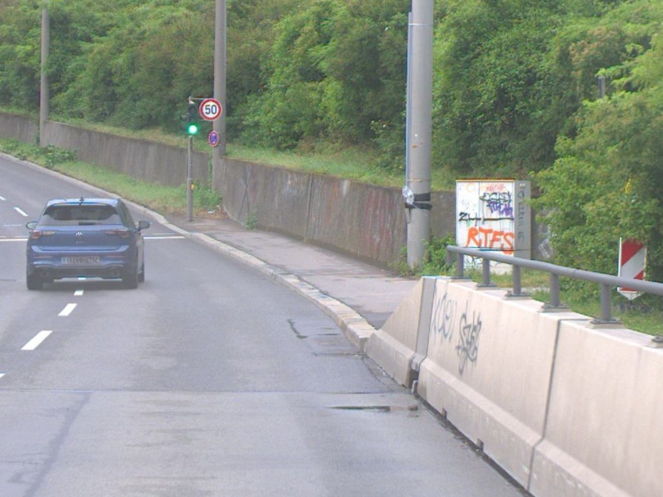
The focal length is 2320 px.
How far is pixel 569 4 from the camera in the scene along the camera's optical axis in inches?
1575

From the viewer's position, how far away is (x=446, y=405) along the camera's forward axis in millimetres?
17162

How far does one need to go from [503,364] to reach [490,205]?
22912 mm

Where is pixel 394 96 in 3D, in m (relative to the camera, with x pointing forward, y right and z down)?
(50.17, 1.36, -3.25)

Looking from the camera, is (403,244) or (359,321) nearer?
(359,321)

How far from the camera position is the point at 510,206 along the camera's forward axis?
3704cm

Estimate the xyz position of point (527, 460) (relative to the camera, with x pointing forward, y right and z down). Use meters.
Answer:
(12.68, 1.07, 1.15)

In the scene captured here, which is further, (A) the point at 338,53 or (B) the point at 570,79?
(A) the point at 338,53

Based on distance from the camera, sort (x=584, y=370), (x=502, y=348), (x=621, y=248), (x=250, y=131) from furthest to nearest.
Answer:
1. (x=250, y=131)
2. (x=621, y=248)
3. (x=502, y=348)
4. (x=584, y=370)

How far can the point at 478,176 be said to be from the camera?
135 feet

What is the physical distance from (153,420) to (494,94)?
25.5 metres

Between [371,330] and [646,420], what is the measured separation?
1500 cm

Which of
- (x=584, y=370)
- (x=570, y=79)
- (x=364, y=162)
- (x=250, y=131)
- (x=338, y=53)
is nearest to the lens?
(x=584, y=370)

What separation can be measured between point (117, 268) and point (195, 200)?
96.5ft

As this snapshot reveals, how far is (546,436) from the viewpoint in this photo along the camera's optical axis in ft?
40.5

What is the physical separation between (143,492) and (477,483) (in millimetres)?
1828

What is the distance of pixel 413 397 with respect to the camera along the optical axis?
1757 cm

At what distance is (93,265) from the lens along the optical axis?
116ft

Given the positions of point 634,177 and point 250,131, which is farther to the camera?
point 250,131

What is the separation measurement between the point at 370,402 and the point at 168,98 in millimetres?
60052

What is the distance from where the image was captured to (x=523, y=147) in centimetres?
4134

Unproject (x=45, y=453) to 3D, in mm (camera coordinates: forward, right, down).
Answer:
(13614, -1684, 1196)

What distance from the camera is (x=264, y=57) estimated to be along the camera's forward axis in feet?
218
